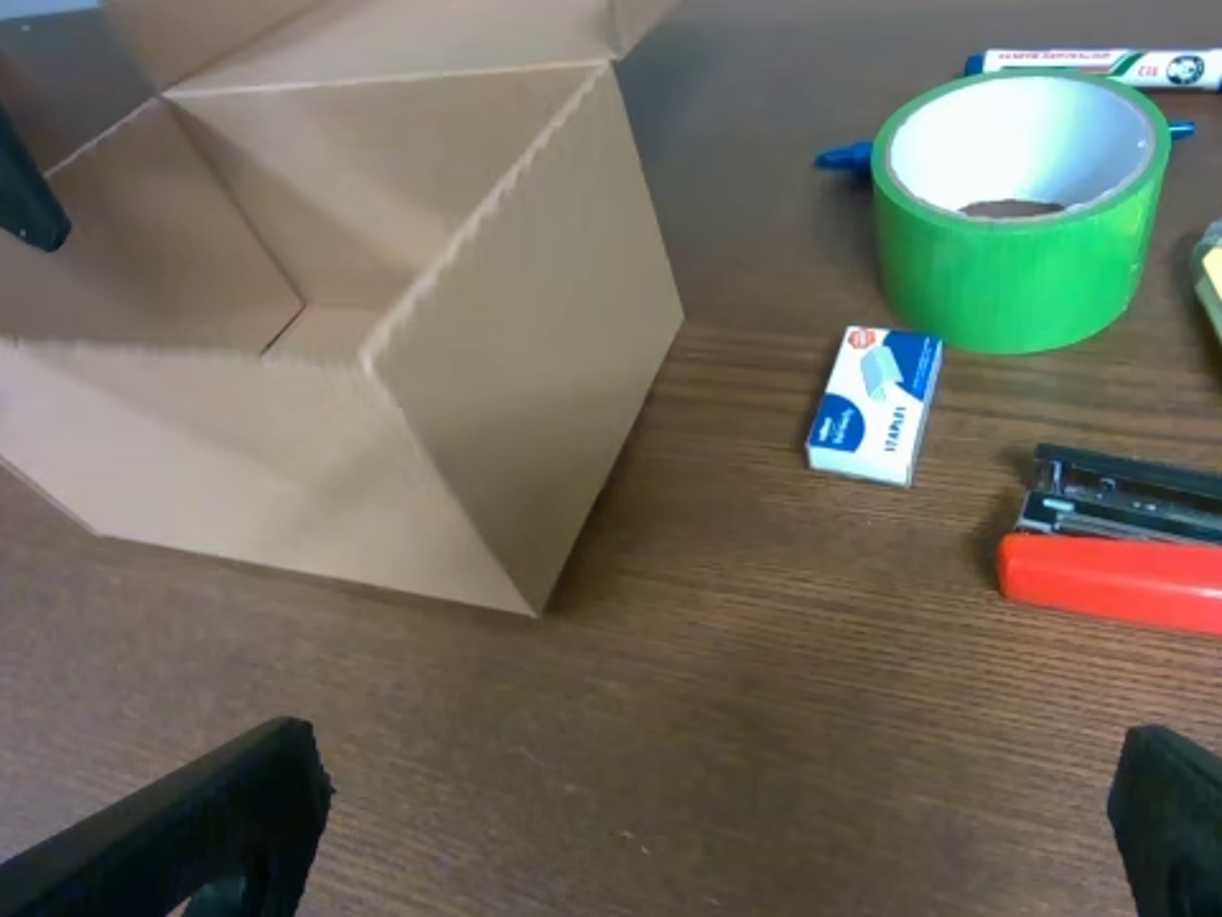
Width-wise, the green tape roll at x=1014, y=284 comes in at 8.3 centimeters.
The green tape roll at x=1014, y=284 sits 25.1 centimeters from the camera.
